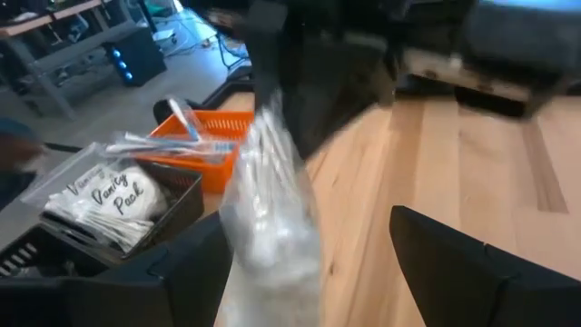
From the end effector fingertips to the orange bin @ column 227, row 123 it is 33.9 centimeters.
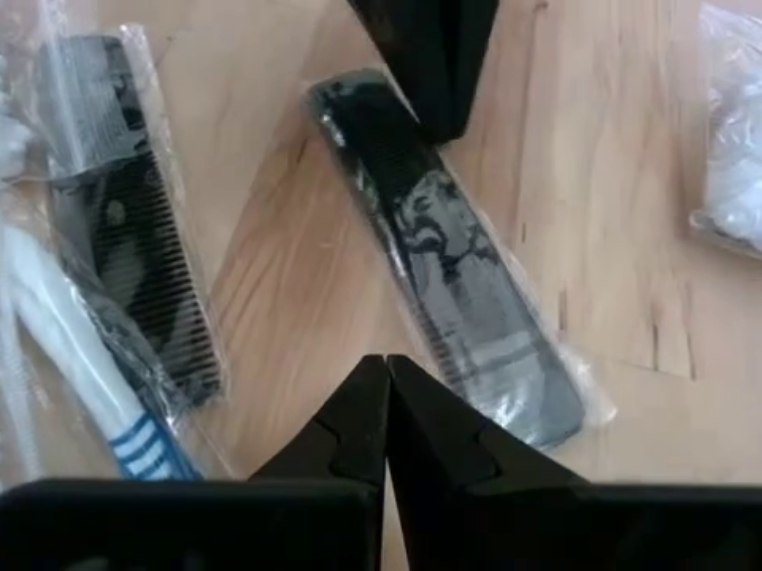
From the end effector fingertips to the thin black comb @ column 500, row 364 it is 3.9 centimeters.
